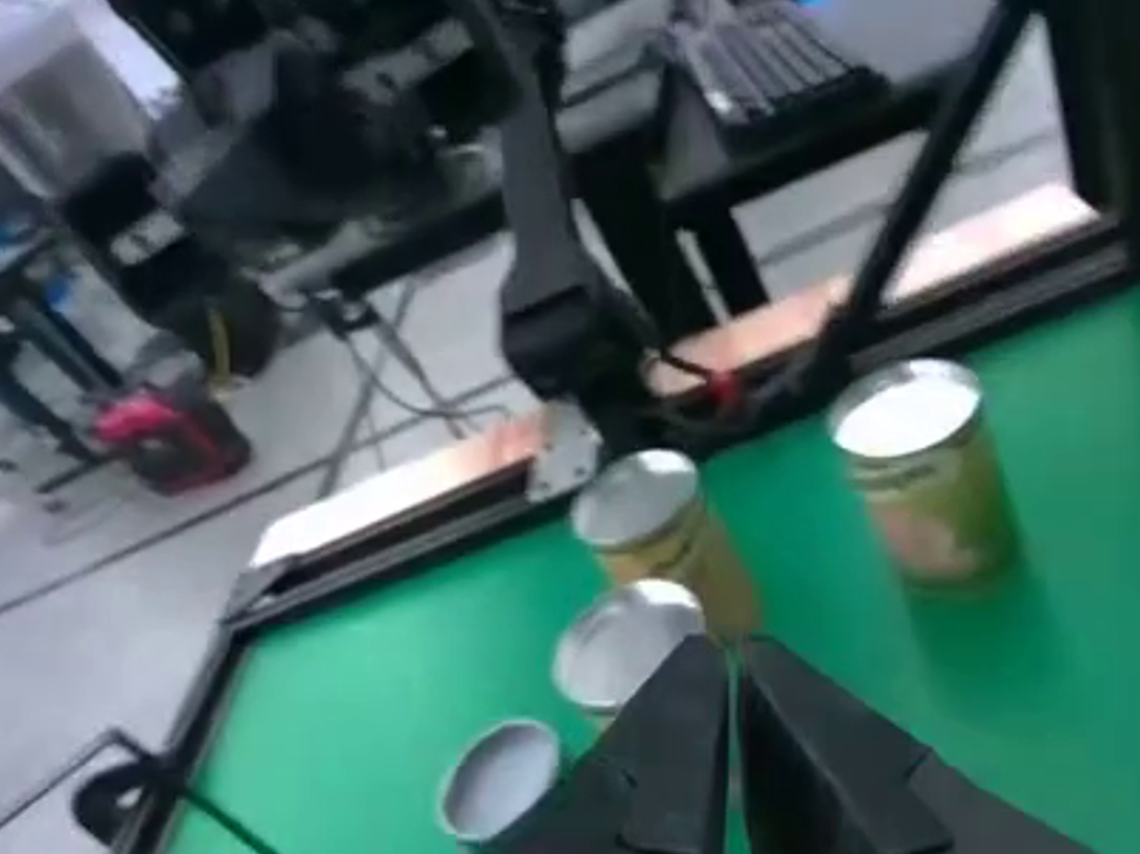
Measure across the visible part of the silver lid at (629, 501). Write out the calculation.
True size ≈ 6.7 cm
Opposite edges: (586, 540), (682, 456)
Apparent size = √((682 − 586)² + (540 − 456)²) = 128 px
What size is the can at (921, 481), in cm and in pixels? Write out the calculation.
True size ≈ 10.7 cm
Opposite edges: (895, 364), (944, 579)
Apparent size = √((944 − 895)² + (579 − 364)²) = 221 px
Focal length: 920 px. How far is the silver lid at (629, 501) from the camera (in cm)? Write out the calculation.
Distance from the camera = focal length × true size ÷ apparent size = 920 × 6.7 ÷ 128 = 48.2 cm
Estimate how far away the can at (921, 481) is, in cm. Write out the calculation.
Distance from the camera = focal length × true size ÷ apparent size = 920 × 10.7 ÷ 221 = 44.5 cm
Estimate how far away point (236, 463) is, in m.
3.505
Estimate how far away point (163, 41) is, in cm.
31.7
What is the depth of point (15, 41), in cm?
424.0
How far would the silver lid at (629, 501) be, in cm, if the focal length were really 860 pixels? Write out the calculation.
Distance from the camera = focal length × true size ÷ apparent size = 860 × 6.7 ÷ 128 = 45.0 cm
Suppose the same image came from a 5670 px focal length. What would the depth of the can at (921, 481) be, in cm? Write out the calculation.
Distance from the camera = focal length × true size ÷ apparent size = 5670 × 10.7 ÷ 221 = 274.5 cm
